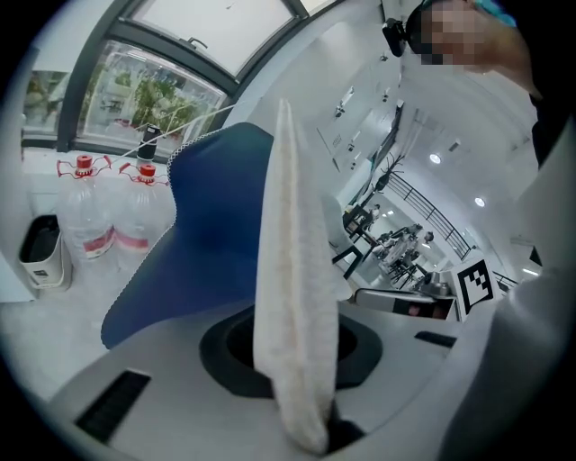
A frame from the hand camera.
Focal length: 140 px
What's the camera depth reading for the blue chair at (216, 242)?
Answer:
around 42.4 cm
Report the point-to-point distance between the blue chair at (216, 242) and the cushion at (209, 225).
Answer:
around 6.6 cm
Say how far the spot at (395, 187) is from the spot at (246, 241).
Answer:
around 669.9 cm
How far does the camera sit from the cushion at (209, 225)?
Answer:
around 39.1 cm
